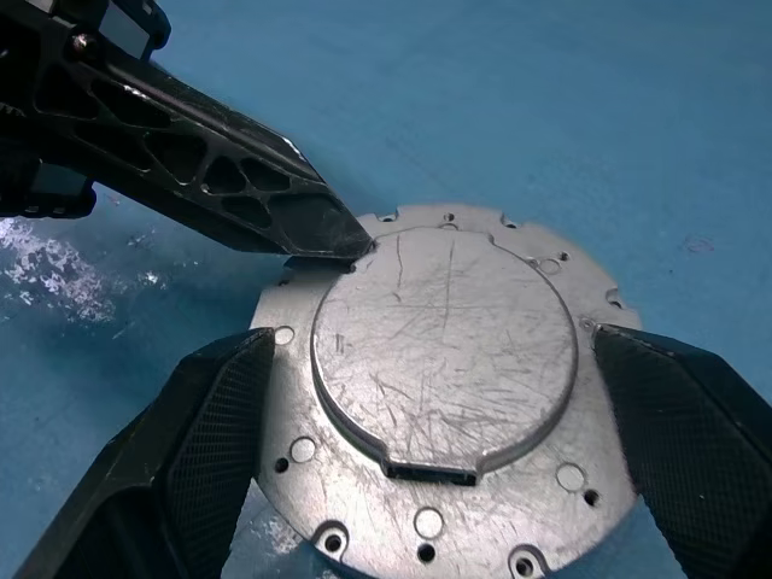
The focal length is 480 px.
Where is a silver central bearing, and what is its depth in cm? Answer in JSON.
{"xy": [440, 443], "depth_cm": 8.5}
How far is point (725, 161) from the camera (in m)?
0.22
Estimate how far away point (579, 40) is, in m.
0.28
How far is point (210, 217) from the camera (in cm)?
11.0
